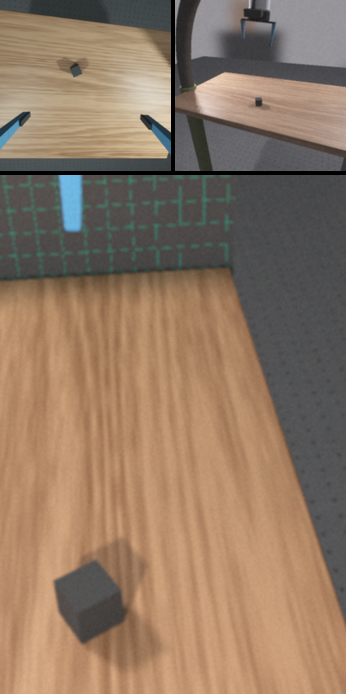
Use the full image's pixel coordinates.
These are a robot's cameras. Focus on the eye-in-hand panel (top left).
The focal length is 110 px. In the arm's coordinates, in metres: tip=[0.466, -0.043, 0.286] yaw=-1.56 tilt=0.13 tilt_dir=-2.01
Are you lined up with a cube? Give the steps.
Cube: at (76, 70)
Spot straight below the gripper: (76, 67)
Gap right in the image ≈ -0.001 m
Gap up in the image ≈ -0.008 m
Image right, in the arm's axes = (cos(yaw), sin(yaw)) = (cos(-1.56), sin(-1.56)) = (0.011, -1.000)
Image up, in the arm's axes = (-sin(yaw), cos(yaw)) = (1.000, 0.011)
Move = gap right × image right + gap up × image up = -0.001 × (0.011, -1.000) + (-0.008) × (1.000, 0.011) = (-0.008, 0.001) m
Target = tip + move = (0.466, -0.043) + (-0.008, 0.001) = (0.458, -0.042) m
Length of the move = √((-0.008)² + 0.001²) = 0.008 m
Lined up (within 0.02 m)? 0.008 < 0.02, so yes
